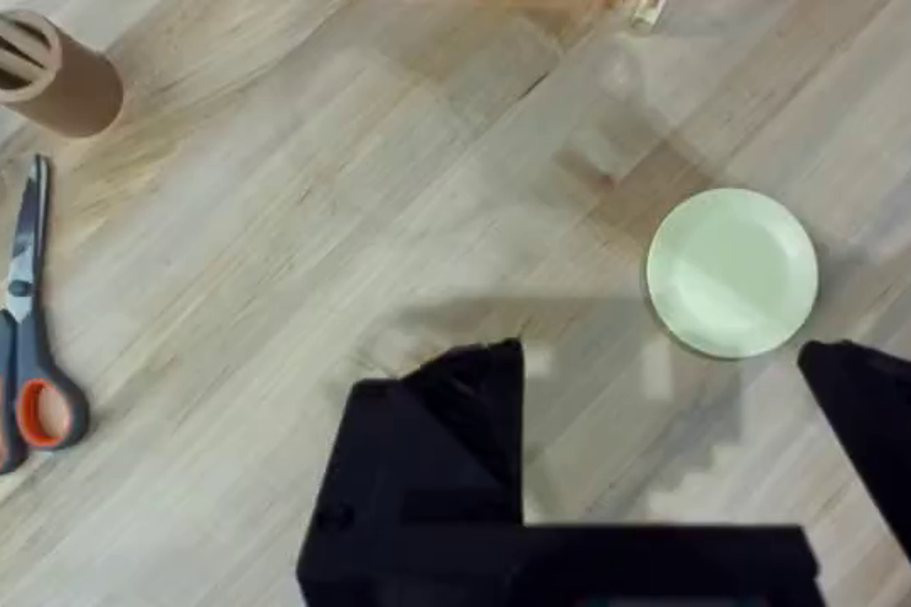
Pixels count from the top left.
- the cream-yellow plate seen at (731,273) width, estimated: 117 mm
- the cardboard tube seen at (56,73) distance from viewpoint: 369 mm
